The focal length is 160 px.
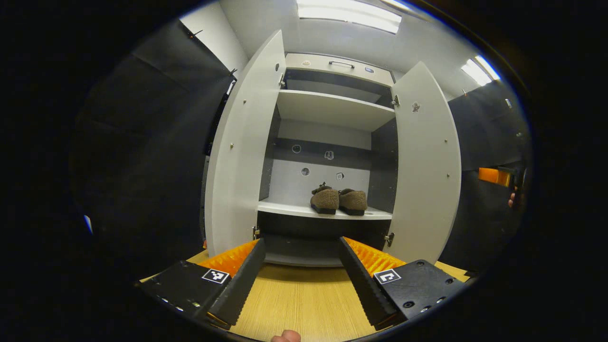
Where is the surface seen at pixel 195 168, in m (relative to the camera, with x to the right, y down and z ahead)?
(-0.701, -0.030, 0.811)

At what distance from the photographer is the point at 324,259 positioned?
1.414ft

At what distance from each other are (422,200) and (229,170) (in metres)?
0.46

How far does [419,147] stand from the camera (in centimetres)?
34.5

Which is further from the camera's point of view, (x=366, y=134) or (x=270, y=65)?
(x=366, y=134)

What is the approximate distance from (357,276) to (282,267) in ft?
1.81

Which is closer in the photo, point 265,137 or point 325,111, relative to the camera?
point 265,137

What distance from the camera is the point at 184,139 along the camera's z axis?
0.67 meters

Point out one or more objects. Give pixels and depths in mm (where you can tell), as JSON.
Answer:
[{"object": "wooden counter", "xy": [304, 304]}, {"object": "shoe cabinet", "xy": [332, 76], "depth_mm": 522}]

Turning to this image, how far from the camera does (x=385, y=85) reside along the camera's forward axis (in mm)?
494

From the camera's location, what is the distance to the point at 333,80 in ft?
1.82

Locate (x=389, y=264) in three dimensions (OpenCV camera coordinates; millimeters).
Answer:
(63, 76, 78)

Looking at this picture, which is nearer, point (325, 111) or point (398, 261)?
point (398, 261)

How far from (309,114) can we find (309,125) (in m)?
0.10

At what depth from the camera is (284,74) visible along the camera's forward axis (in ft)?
1.60

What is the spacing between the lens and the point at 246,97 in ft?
0.80

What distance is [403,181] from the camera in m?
0.42

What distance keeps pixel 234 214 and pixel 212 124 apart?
0.95m
